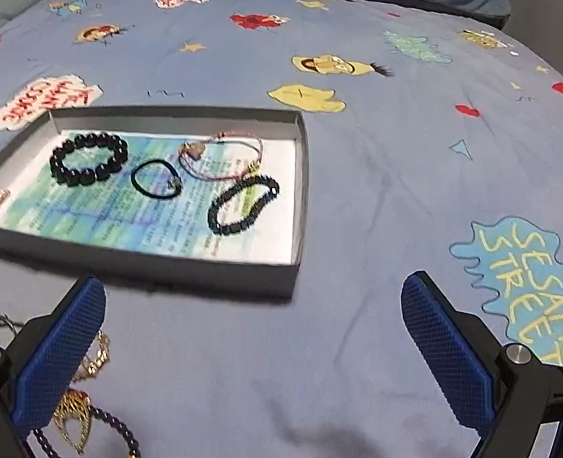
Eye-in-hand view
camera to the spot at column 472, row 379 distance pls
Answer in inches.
Estimated at 2.7 inches.
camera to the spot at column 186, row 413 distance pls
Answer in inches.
Estimated at 7.1 inches.
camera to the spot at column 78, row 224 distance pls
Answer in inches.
Estimated at 10.8 inches.
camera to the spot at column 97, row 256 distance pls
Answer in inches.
Estimated at 8.7 inches.
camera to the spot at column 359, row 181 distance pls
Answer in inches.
Estimated at 13.0 inches.
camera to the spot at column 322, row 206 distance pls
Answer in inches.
Estimated at 12.0 inches.
